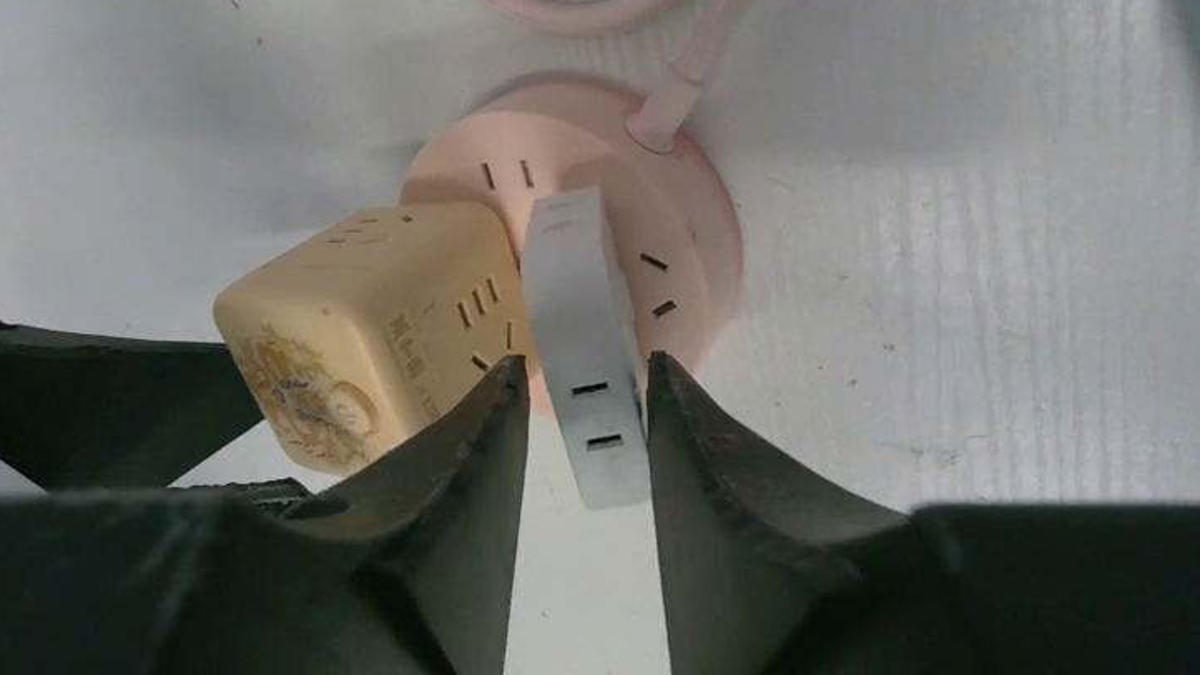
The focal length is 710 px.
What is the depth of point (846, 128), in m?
0.17
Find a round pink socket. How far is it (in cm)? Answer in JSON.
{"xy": [692, 218], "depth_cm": 18.3}
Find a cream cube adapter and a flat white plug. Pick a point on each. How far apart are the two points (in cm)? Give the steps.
Cream cube adapter: at (361, 335), depth ≈ 15.3 cm
Flat white plug: at (582, 293), depth ≈ 14.4 cm
Gap in the image plane ≈ 4.9 cm
Depth gap = 15.3 - 14.4 = 0.9 cm
Straight-line distance = √(gap in the image plane² + depth gap²) = √(4.9² + 0.9²) = 5.0 cm
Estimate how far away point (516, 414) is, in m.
0.12
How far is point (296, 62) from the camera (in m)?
0.24
